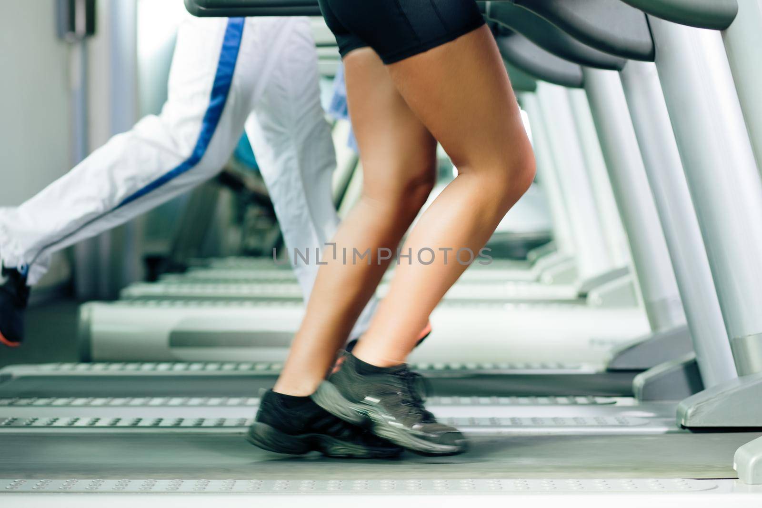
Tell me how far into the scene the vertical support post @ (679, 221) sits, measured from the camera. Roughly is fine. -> Estimated at 257cm.
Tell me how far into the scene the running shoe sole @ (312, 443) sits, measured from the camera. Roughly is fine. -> Estimated at 212cm.
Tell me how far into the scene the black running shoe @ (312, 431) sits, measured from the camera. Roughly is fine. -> Estimated at 211cm.
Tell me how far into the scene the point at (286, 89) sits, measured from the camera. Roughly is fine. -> Estimated at 288cm.
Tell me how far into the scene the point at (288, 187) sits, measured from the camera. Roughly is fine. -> Estimated at 292cm.
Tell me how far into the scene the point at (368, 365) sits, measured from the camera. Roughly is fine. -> Estimated at 203cm.
